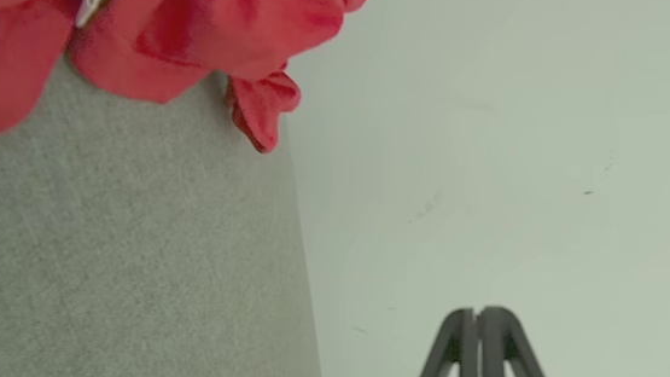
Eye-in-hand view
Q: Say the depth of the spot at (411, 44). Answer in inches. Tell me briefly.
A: The distance between the lens and the spot at (411, 44) is 21.5 in.
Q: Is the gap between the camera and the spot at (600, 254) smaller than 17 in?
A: No.
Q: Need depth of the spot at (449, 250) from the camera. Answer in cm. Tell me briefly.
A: From the viewpoint of this photo, the spot at (449, 250) is 60.6 cm away.
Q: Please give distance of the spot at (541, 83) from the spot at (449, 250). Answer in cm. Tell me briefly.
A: The spot at (541, 83) and the spot at (449, 250) sit about 19.2 cm from each other.
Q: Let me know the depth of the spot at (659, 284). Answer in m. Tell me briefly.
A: The depth of the spot at (659, 284) is 0.547 m.
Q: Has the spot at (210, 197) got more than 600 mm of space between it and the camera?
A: No.
